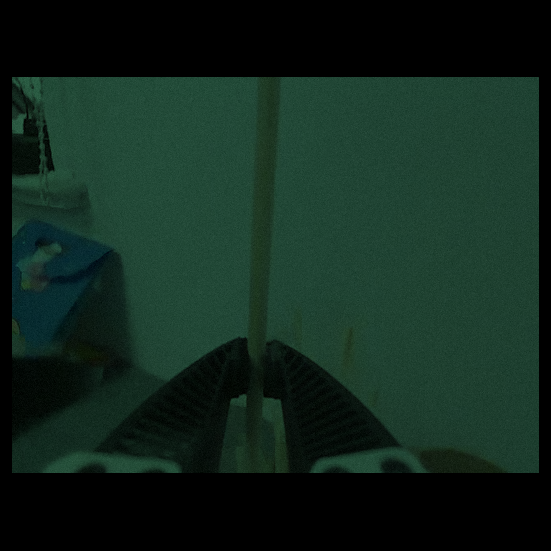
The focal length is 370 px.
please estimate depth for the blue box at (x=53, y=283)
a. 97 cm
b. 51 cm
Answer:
b
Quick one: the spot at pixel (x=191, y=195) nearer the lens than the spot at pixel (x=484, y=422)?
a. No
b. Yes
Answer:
a
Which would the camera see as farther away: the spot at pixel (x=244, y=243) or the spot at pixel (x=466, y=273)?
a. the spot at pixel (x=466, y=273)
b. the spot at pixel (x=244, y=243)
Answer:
b
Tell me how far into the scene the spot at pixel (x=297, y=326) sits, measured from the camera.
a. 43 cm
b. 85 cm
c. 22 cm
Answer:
a
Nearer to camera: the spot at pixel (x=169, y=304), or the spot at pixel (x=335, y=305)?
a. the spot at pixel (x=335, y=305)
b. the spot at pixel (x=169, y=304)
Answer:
a
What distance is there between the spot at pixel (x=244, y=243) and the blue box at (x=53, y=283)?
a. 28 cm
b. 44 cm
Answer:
a
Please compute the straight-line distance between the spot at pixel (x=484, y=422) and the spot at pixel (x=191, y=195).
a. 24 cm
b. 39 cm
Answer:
b
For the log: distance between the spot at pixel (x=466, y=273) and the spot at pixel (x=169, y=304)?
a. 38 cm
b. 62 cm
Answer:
a
